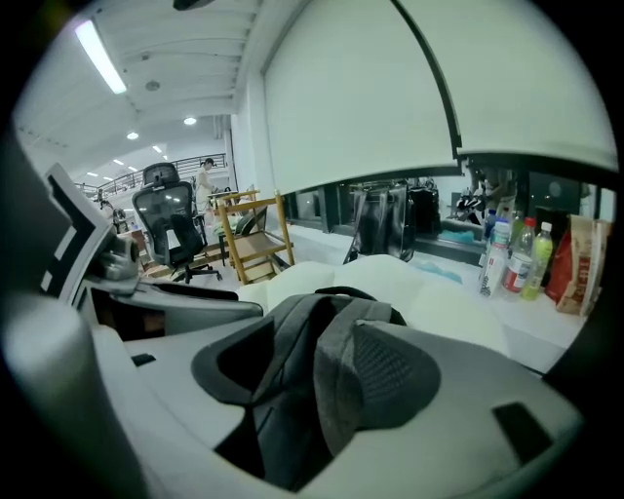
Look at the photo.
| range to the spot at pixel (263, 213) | 1387 millimetres |
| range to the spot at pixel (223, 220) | 496 millimetres |
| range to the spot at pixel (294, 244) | 1082 millimetres |
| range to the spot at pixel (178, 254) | 1009 millimetres |
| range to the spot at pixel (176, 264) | 1023 millimetres |
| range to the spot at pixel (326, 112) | 697 millimetres |
